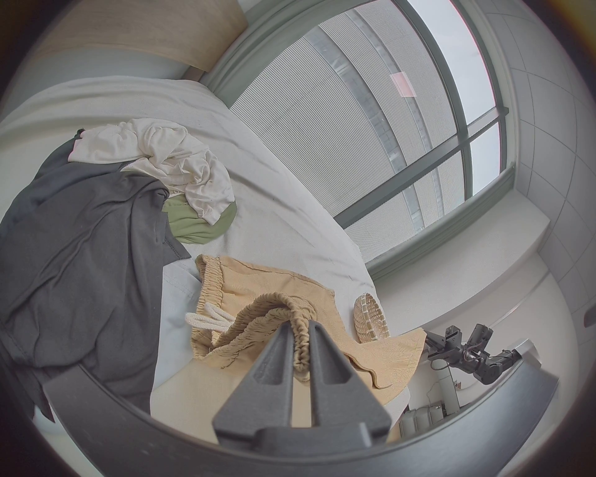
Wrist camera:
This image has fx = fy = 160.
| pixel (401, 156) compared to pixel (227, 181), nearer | pixel (227, 181) |
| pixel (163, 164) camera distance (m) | 0.209 |
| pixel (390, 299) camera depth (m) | 1.784 |
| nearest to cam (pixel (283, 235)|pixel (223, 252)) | pixel (223, 252) |
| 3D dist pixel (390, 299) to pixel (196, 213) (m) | 2.196 |
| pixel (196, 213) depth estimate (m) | 0.264 |
